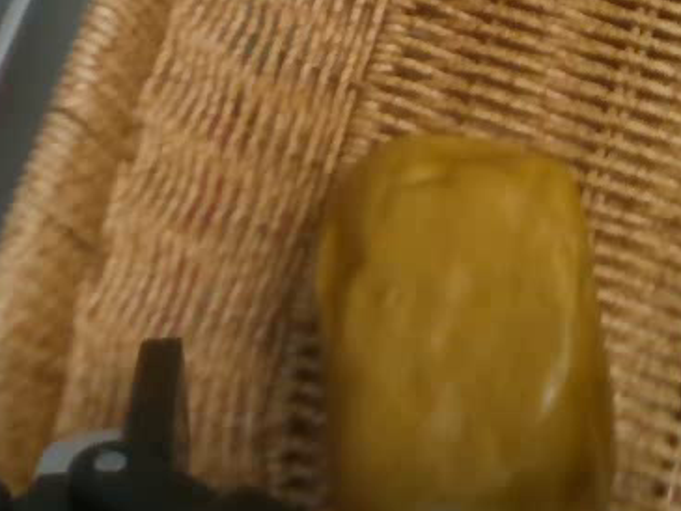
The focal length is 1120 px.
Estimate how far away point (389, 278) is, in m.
0.22
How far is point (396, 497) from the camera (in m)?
0.21
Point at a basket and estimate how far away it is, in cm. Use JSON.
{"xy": [241, 62], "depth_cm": 27.0}
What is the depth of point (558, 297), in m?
0.22
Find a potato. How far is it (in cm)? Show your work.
Pixel: (465, 331)
Opposite edges: (322, 347), (599, 327)
Size in pixels = sqrt((599 - 322)**2 + (347 - 327)**2) = 278 px
Physical size ~ 5.3 cm
Distance = focal length * physical size / size in pixels = 1120 * 5.3 / 278 = 21.4 cm
